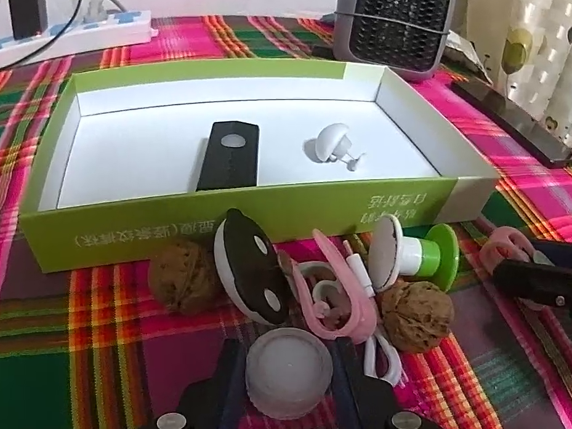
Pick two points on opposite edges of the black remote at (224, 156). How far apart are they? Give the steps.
Actual span: about 2.7 cm
Opposite edges: (204, 155), (257, 158)
Apparent span = sqrt((257 - 204)^2 + (158 - 155)^2) = 53 px
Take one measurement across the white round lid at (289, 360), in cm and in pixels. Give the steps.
Actual span: about 3.1 cm
Opposite edges: (289, 327), (289, 420)
Apparent span = 420 - 327 = 93 px
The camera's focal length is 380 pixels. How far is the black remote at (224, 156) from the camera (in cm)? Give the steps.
Distance = focal length * actual span / apparent span = 380 * 2.7 / 53 = 19.4 cm
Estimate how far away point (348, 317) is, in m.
0.135
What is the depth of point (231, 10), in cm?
47.4
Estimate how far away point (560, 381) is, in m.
0.144
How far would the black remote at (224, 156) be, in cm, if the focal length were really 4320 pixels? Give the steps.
Distance = focal length * actual span / apparent span = 4320 * 2.7 / 53 = 220.1 cm
